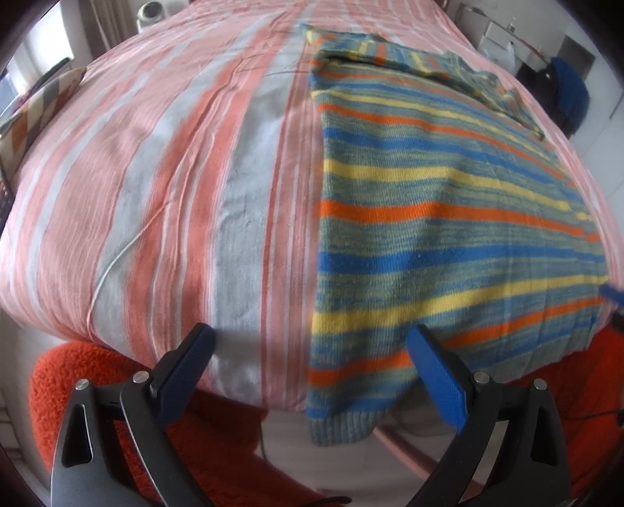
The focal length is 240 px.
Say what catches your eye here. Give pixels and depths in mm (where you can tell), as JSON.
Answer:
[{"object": "orange fleece sleeve", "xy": [57, 380]}, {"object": "small knit sweater", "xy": [440, 218], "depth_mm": 122}]

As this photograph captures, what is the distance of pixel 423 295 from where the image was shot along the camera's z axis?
0.112 m

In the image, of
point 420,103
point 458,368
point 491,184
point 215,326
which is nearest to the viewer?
point 458,368

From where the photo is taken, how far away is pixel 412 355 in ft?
0.329

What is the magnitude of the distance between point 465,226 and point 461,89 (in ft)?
0.807

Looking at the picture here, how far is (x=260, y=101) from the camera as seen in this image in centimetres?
15.5

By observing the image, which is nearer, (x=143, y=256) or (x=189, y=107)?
(x=143, y=256)

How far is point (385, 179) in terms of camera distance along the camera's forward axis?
130mm

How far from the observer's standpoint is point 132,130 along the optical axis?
0.475 ft

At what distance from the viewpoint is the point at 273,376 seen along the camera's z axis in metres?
0.112

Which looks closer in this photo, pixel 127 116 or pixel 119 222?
pixel 119 222

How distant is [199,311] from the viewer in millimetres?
109

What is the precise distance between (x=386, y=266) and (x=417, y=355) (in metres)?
0.045

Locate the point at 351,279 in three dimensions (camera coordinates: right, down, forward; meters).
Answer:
(0.019, 0.009, 0.110)

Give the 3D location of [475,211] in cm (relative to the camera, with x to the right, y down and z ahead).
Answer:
(10.5, -3.0, 12.5)

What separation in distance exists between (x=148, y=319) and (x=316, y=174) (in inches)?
4.80

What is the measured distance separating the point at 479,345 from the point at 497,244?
0.064m

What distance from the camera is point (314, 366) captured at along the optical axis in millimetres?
103
